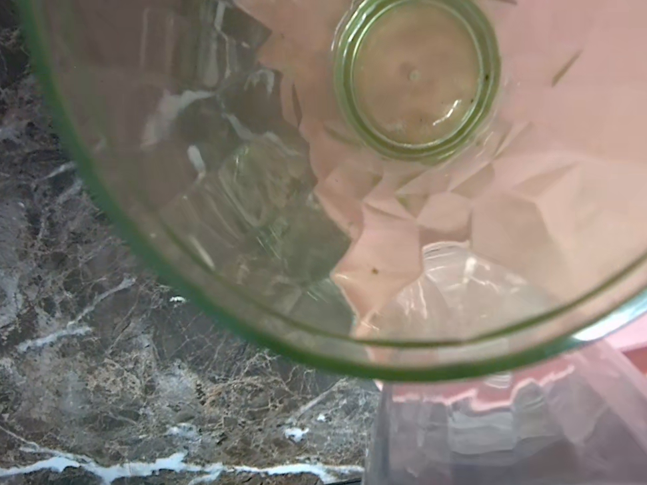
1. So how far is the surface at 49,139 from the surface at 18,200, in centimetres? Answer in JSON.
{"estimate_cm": 3.4}
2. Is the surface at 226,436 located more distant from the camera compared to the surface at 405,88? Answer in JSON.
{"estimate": true}
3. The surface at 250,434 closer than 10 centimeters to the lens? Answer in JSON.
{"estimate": false}
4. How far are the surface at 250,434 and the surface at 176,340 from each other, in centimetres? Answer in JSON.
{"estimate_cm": 6.0}
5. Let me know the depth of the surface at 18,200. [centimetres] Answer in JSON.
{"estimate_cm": 22.8}
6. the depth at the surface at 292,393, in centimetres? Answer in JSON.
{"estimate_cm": 22.5}
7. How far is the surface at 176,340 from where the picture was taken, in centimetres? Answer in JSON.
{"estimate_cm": 23.0}
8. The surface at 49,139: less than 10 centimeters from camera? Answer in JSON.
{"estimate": false}
